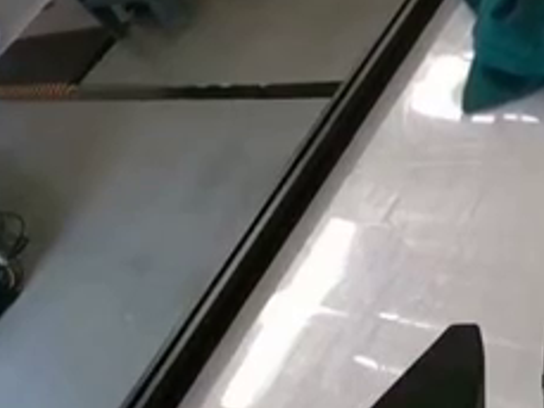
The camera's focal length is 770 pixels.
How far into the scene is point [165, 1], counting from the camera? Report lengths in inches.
153.4 in
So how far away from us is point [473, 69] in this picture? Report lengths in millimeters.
468 mm
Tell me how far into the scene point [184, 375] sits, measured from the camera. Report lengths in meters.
0.468 m
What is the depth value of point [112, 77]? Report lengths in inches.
154.4 in
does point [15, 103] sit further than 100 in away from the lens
Yep
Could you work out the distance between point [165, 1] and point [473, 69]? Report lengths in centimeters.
359.0 cm
